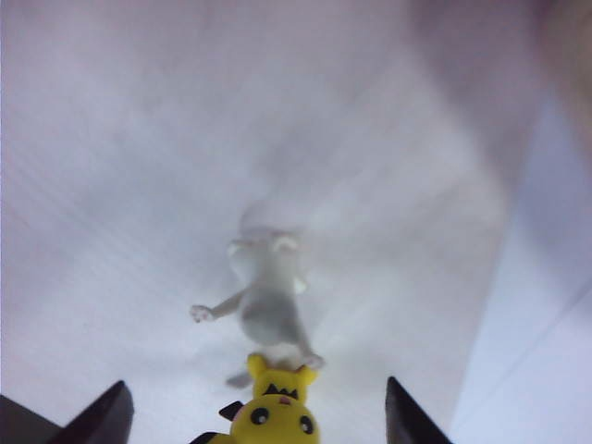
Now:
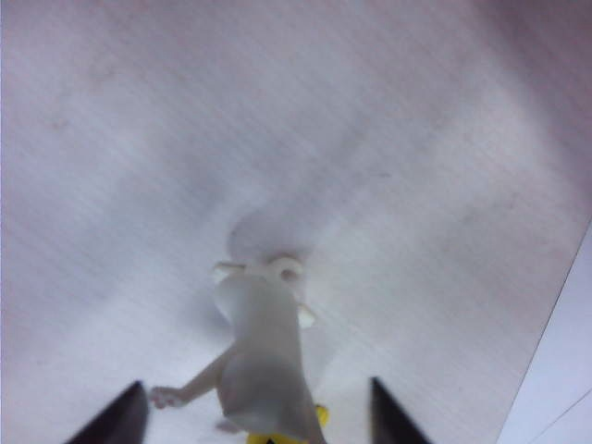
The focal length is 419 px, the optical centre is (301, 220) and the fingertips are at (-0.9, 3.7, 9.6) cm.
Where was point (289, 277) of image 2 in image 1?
[286, 251]
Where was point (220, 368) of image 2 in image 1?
[239, 299]
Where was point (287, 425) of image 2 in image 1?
[286, 329]
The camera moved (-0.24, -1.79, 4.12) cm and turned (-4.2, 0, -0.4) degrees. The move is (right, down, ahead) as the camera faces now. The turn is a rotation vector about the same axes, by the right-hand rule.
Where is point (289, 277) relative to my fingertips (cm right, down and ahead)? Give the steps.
Same point in image 1: (286, 251)
Lens distortion: small
Corrected for the turn = (286, 251) rotated by (4.2, 0, 0.4) degrees = (286, 220)
Disparity in y = 220 - 277 = -57 px
Pixels from centre = 220 - 220 = 0 px
Depth = (focal length * move down - pixels from centre * move ahead) / disparity = (419 * (-1.79) - 0 * 4.12) / (-57) = (-750.01 - 0) / (-57) = -750.01 / (-57) = 13.2 cm
Right of the camera = (x - centre x) * depth / focal length = (289 - 301) * 13.2 / 419 = -0.4 cm
Down from the camera = (y - centre y) * depth / focal length = (277 - 220) * 13.2 / 419 = 1.8 cm
Offset = (right, down, depth) - fingertips = (-0.4, 1.8, 13.2) - (-0.9, 3.7, 9.6) = (0.5, -1.9, 3.6) cm
Between the fingers? no
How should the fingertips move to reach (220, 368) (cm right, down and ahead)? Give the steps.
Same point in image 1: (239, 299)
Lens distortion: small
Corrected for the turn = (239, 299) rotated by (4.2, 0, 0.4) degrees = (239, 267)
Disparity in y = 267 - 368 = -101 px
Pixels from centre = 267 - 220 = 47 px
Depth = (focal length * move down - pixels from centre * move ahead) / disparity = (419 * (-1.79) - 47 * 4.12) / (-101) = (-750.01 - 193.64) / (-101) = -943.65 / (-101) = 9.3 cm
Right of the camera = (x - centre x) * depth / focal length = (220 - 301) * 9.3 / 419 = -1.8 cm
Down from the camera = (y - centre y) * depth / focal length = (368 - 220) * 9.3 / 419 = 3.3 cm
Offset = (right, down, depth) - fingertips = (-1.8, 3.3, 9.3) - (-0.9, 3.7, 9.6) = (-0.9, -0.4, -0.3) cm
Between the fingers? yes
